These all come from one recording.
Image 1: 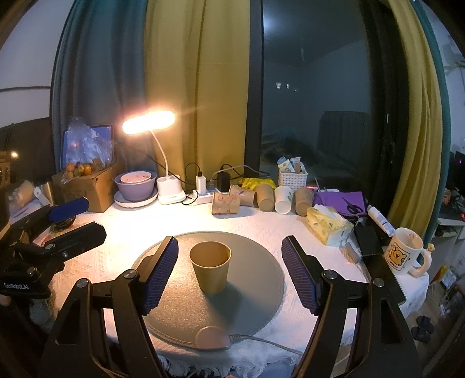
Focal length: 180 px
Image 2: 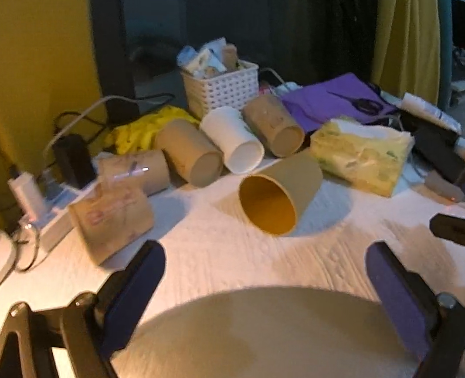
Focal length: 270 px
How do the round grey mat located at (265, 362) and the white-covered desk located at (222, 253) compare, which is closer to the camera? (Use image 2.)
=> The round grey mat is nearer.
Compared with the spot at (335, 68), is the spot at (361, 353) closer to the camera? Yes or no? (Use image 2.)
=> Yes
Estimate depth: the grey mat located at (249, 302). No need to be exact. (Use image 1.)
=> The depth is 263 mm.
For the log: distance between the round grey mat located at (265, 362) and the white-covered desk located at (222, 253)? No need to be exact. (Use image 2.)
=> I'd say 119 mm.
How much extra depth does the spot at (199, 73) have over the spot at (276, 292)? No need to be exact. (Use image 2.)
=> Around 151 mm deeper.
